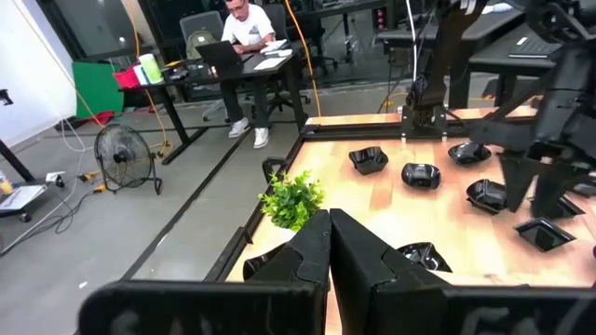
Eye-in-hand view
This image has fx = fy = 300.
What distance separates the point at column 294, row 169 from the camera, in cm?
86.2 cm.
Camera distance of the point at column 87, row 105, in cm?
361.5 cm.
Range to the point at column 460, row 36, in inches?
24.3 in.
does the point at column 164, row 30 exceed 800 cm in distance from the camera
No.
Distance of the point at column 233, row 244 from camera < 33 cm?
No.
